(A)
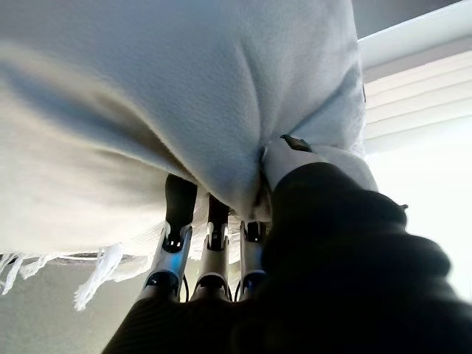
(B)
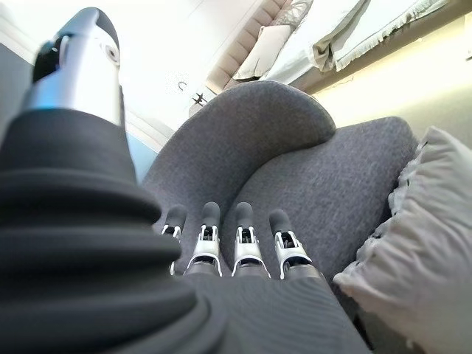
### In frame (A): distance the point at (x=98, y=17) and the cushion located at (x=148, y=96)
Approximately 2.4 cm

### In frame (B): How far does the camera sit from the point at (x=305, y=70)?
Approximately 182.6 cm

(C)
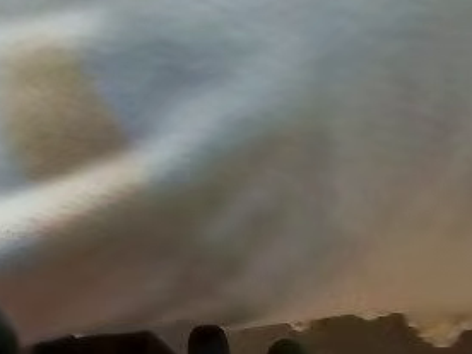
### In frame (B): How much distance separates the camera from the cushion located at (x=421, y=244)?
Approximately 40.4 cm

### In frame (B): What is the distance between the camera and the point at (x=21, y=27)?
Approximately 175.2 cm

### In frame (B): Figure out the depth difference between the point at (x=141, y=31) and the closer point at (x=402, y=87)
Approximately 81.7 cm

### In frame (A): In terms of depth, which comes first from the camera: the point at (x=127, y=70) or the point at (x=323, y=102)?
The point at (x=127, y=70)

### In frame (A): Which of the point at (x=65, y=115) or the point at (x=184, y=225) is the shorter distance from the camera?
The point at (x=65, y=115)

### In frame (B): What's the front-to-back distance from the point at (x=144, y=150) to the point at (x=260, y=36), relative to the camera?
Approximately 134.1 cm

